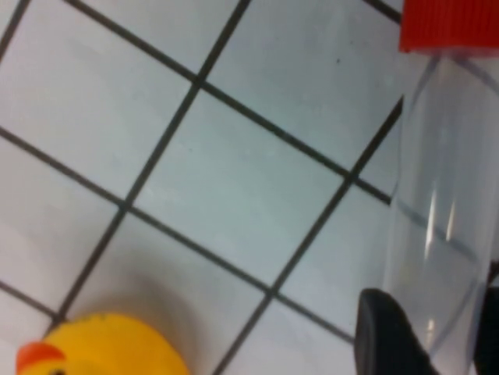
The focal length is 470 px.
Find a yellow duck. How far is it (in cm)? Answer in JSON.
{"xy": [103, 344], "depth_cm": 11.7}
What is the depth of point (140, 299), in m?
0.143
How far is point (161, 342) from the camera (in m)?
0.132
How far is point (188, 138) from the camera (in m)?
0.133
